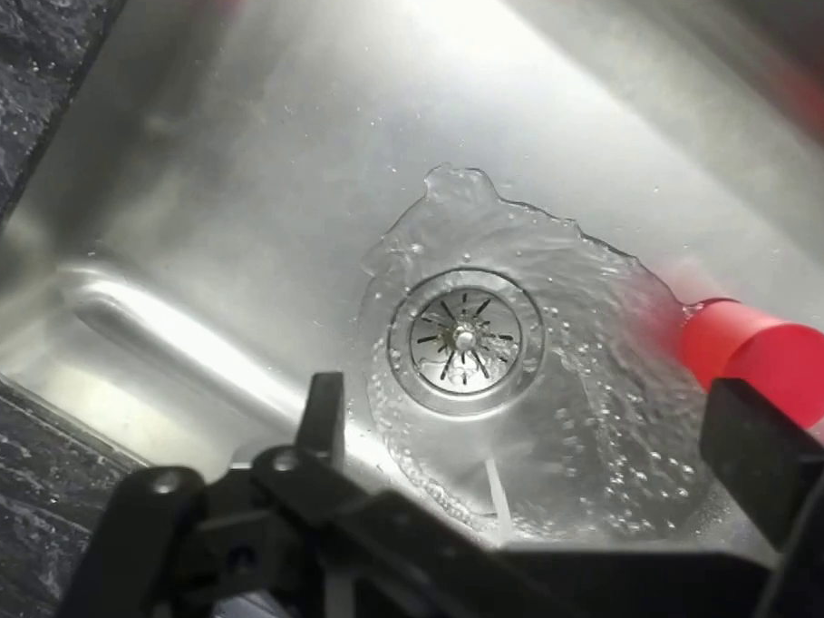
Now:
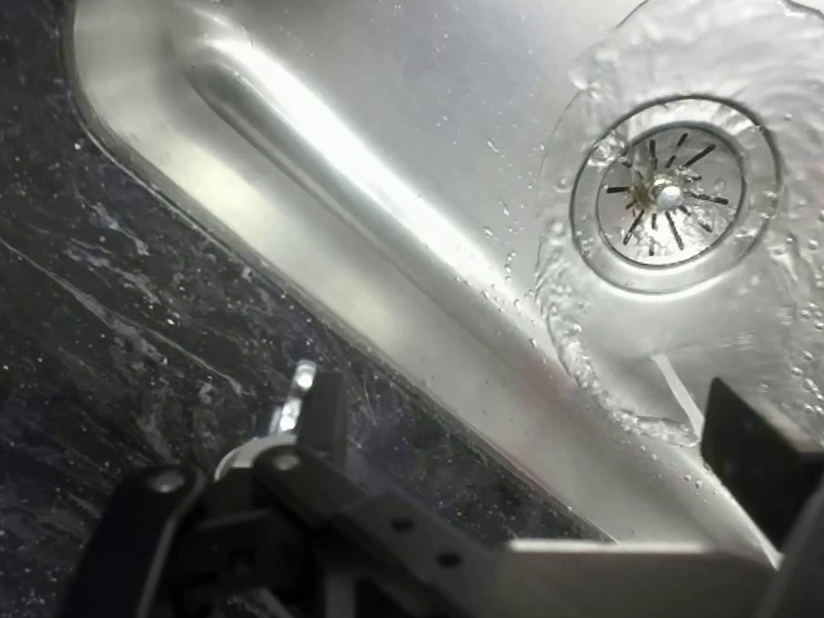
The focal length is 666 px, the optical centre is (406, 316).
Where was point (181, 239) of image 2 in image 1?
[52, 443]
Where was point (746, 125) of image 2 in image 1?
[505, 283]
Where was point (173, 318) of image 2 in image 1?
[54, 498]
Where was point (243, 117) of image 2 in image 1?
[118, 333]
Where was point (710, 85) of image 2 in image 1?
[471, 260]
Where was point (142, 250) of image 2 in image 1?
[26, 454]
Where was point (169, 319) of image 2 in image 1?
[52, 499]
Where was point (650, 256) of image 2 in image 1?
[464, 385]
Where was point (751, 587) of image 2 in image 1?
on the gripper
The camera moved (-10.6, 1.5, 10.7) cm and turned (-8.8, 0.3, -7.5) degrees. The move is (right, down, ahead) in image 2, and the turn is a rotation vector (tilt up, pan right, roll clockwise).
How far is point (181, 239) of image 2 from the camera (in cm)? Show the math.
Match in image 1: (52, 443)
Lens distortion: small
Corrected for the turn = (52, 443) rotated by (8.8, -0.3, 7.5) degrees = (45, 293)
Shift in x = 45 − 181 = -136 px
Pixels from centre = 45 − 406 = -361 px
Depth = (focal length × move right − pixels from centre × move ahead) ÷ shift = (666 × (-10.6) − (-361) × 10.7) ÷ (-136) = (-7059.6 − (-3862.7)) ÷ (-136) = -3196.9 ÷ (-136) = 23.5 cm
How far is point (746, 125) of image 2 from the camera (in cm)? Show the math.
Match in image 1: (505, 283)
Lens distortion: small
Corrected for the turn = (505, 283) rotated by (8.8, -0.3, 7.5) degrees = (513, 193)
Shift in x = 513 − 746 = -233 px
Pixels from centre = 513 − 406 = 107 px
Depth = (focal length × move right − pixels from centre × move ahead) ÷ shift = (666 × (-10.6) − 107 × 10.7) ÷ (-233) = (-7059.6 − 1144.9) ÷ (-233) = -8204.5 ÷ (-233) = 35.2 cm
